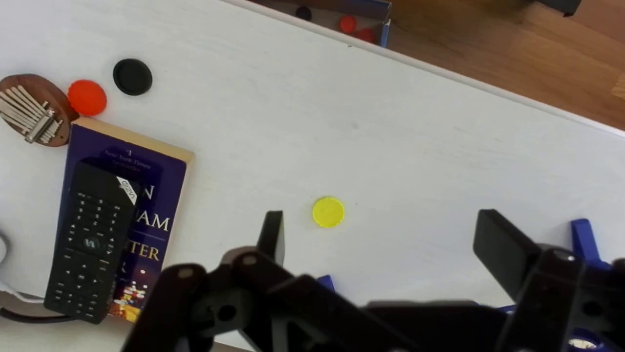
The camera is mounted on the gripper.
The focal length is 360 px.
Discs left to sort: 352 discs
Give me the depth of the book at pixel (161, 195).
About 327 millimetres
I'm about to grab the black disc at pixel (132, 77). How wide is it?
About 33 millimetres
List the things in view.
Thumb piano, discs, book, remote, box, cable, blue objects, gripper
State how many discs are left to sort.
There are 352 discs left to sort.
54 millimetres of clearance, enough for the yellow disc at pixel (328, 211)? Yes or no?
Yes
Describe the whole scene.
A black gripper reaches over a white surface with a yellow disc lying between its jaws. To the left are a thumb piano, a reddish-orange disc, a black disc, and a purple book with a black remote on top. Beyond the far edge, a box holding more discs and a brown wood-look floor can be seen.
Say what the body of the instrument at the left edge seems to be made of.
Brown wood
